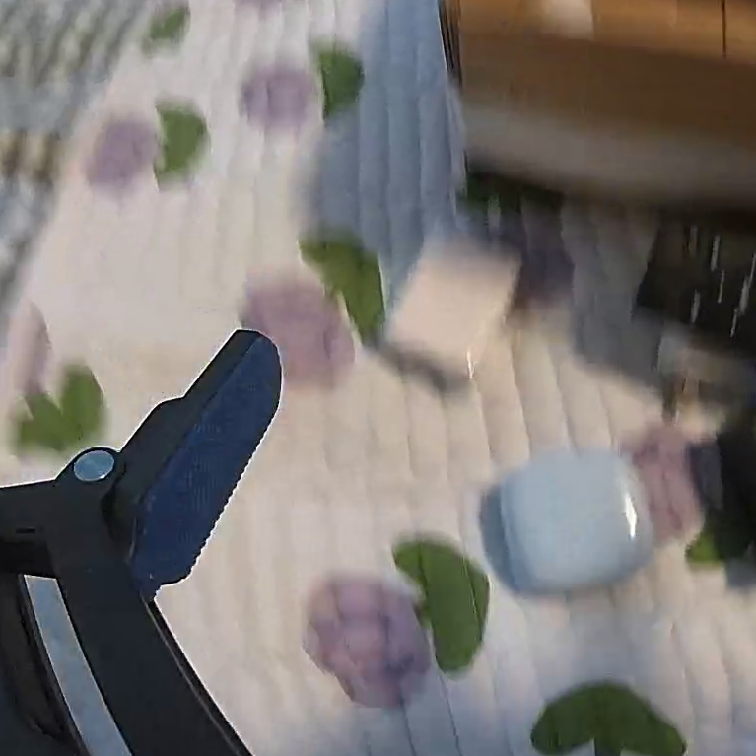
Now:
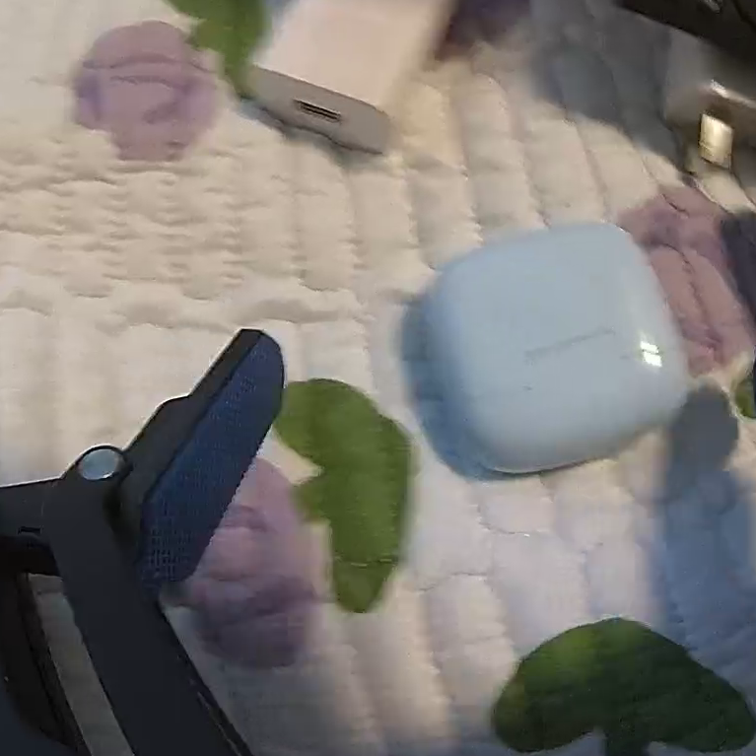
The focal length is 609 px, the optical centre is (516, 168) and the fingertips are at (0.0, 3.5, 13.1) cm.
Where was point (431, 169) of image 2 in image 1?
[500, 404]
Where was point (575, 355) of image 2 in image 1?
[588, 526]
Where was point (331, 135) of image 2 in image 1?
[433, 376]
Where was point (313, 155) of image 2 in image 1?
[421, 389]
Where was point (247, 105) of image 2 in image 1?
[373, 351]
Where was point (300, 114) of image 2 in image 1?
[412, 361]
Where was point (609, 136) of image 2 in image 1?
[618, 380]
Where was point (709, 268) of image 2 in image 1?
[676, 477]
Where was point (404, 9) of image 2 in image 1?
[485, 293]
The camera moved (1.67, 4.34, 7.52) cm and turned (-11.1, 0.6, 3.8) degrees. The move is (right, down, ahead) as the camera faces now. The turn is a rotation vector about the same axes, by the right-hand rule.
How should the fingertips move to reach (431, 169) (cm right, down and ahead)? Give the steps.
Same point in image 1: (500, 404)
Lens distortion: too large to triangulate
Depth ≈ 14.8 cm
Right of the camera = (x - centre x) * depth / focal length = (431 - 516) * 14.8 / 609 = -2.1 cm
Down from the camera = (y - centre y) * depth / focal length = (169 - 168) * 14.8 / 609 = 0.0 cm
From the fingertips = (right, down, depth) - fingertips = (-2.1, 0.0, 14.8) - (0.0, 3.5, 13.1) = (-2.1, -3.5, 1.7) cm
Between the fingers? no
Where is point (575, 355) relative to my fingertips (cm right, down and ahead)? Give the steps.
Same point in image 1: (588, 526)
Lens distortion: too large to triangulate
Depth ≈ 10.8 cm
Right of the camera = (x - centre x) * depth / focal length = (575 - 516) * 10.8 / 609 = 1.0 cm
Down from the camera = (y - centre y) * depth / focal length = (355 - 168) * 10.8 / 609 = 3.3 cm
From the fingertips = (right, down, depth) - fingertips = (1.0, 3.3, 10.8) - (0.0, 3.5, 13.1) = (1.0, -0.2, -2.3) cm
Between the fingers? yes
